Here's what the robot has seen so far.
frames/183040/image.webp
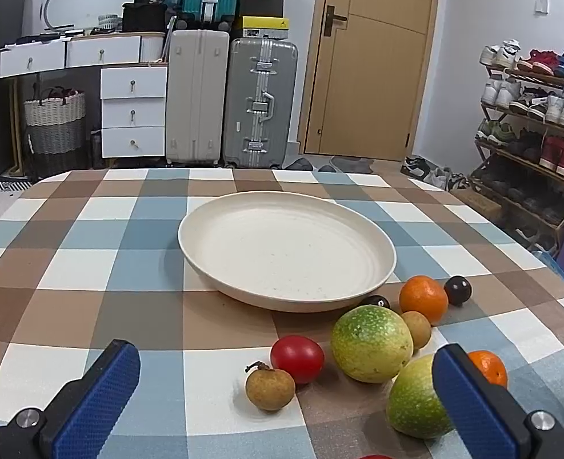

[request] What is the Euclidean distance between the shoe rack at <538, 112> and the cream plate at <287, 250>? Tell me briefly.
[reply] Around 1.70m.
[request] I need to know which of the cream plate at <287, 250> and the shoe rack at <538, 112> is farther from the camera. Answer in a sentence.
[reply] The shoe rack is the more distant one.
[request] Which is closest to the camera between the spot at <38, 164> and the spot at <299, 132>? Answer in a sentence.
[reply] The spot at <38, 164> is closest.
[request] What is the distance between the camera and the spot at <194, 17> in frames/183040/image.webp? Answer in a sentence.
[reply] I'd say 1.61m.
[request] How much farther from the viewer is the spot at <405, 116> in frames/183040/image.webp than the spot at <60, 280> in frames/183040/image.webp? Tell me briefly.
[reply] Around 2.39m, I think.
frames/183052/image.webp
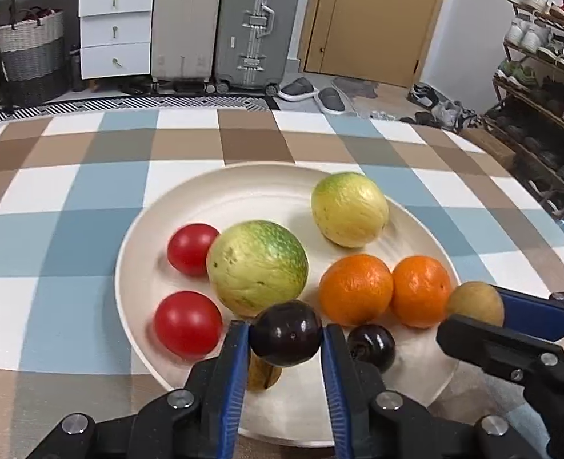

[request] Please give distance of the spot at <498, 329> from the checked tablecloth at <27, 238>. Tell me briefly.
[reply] approx 0.31m
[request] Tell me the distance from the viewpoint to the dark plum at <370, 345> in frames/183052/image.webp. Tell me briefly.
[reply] 0.18m.
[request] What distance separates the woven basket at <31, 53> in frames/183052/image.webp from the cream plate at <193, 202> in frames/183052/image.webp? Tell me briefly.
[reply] 1.85m or so.
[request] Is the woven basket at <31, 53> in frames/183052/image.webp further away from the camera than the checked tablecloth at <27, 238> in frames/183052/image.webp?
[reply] Yep.
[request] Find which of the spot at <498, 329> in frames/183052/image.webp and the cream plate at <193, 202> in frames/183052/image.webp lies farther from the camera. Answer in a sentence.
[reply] It would be the cream plate at <193, 202> in frames/183052/image.webp.
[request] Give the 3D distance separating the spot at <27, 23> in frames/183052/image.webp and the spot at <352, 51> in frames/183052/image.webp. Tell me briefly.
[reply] 2.09m or so.
